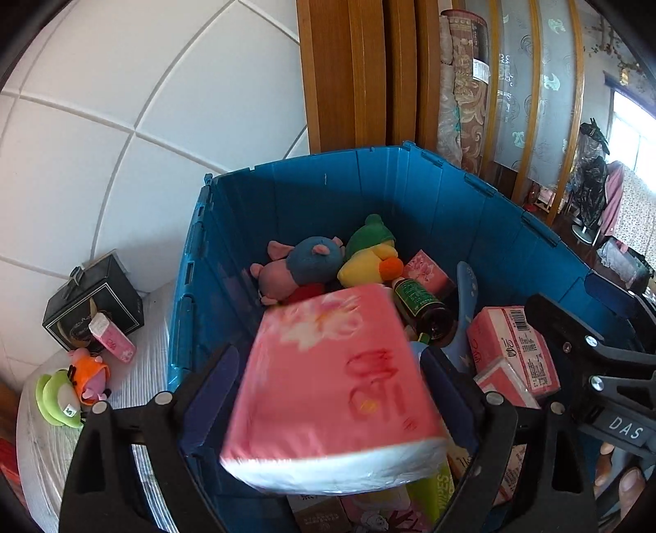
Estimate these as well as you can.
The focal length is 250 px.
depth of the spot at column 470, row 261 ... 345 mm
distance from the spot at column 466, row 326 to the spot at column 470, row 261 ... 123 mm
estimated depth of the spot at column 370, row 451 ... 65 mm
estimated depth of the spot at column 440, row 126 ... 717 mm
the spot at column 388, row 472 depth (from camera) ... 69 mm
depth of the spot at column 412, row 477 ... 71 mm
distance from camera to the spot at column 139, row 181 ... 441 mm
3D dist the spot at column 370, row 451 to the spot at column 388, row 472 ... 17 mm
